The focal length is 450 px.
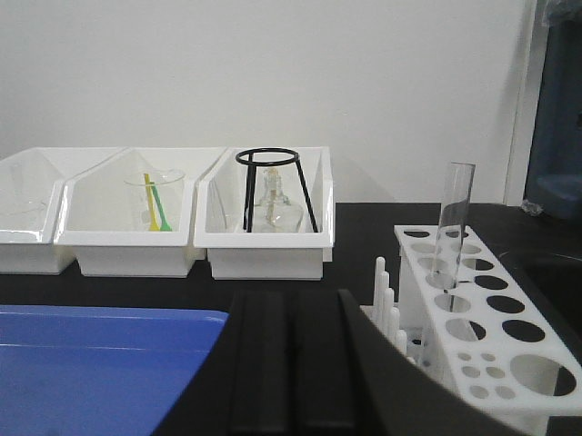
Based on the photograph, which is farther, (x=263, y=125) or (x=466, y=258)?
(x=263, y=125)

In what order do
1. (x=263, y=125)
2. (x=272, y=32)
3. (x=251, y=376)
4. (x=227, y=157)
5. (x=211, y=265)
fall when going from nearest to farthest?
(x=251, y=376) → (x=211, y=265) → (x=227, y=157) → (x=272, y=32) → (x=263, y=125)

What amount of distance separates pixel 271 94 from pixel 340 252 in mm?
293

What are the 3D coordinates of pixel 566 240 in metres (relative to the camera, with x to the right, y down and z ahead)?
(0.371, 0.047, 0.619)

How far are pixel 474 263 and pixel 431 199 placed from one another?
1.409ft

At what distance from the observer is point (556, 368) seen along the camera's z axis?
24.6 centimetres

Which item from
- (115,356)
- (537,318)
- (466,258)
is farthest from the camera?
(115,356)

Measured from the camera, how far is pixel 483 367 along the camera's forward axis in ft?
0.810

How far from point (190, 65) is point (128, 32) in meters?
0.107

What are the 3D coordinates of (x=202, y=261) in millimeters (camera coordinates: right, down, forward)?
(-116, 72, 579)

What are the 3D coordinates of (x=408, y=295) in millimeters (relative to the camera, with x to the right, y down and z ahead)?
(105, 82, 412)

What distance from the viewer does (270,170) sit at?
1.833 ft

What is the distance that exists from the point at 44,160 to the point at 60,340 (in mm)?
402

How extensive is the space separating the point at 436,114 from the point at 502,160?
0.134 metres

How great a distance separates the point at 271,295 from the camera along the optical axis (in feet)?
0.358

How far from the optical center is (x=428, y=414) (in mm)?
66

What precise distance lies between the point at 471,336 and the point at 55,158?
2.245ft

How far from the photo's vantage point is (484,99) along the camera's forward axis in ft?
2.336

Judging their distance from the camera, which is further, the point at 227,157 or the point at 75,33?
the point at 75,33

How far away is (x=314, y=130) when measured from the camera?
748 mm

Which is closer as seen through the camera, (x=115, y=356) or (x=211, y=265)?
(x=115, y=356)

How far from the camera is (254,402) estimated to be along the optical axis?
0.237ft

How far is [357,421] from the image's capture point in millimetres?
73
